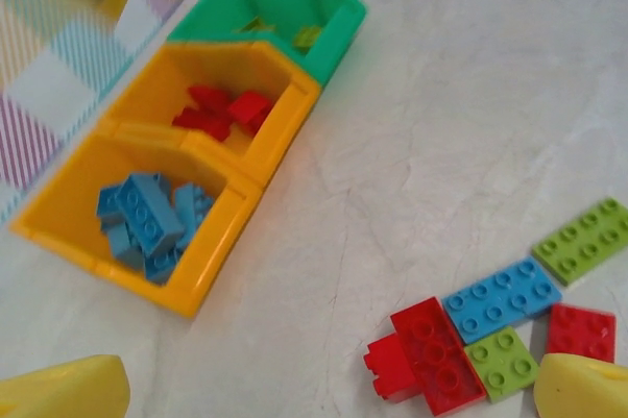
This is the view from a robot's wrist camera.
<question>After flipping this image so left swaps with right, is the small green brick at (608, 226) on the left or right?</question>
<answer>Left.</answer>
<question>If the image were mirrored left to right before planning, on which side, left or right, would the blue brick at (520, 291) appear?</question>
<answer>Left.</answer>
